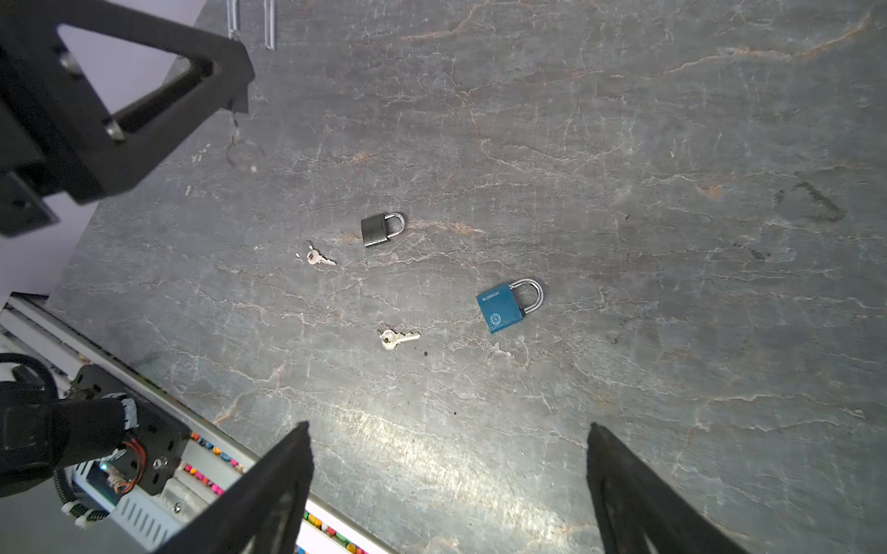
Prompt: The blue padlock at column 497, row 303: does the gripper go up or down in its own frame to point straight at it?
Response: Down

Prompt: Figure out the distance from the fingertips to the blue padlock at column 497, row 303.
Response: 21.5 centimeters

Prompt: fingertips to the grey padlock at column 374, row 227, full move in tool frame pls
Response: Left 8.0 centimeters, then down 3.5 centimeters, then forward 27.4 centimeters

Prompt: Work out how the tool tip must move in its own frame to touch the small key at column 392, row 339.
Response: Left 5.7 centimeters, then down 12.8 centimeters, then forward 20.4 centimeters

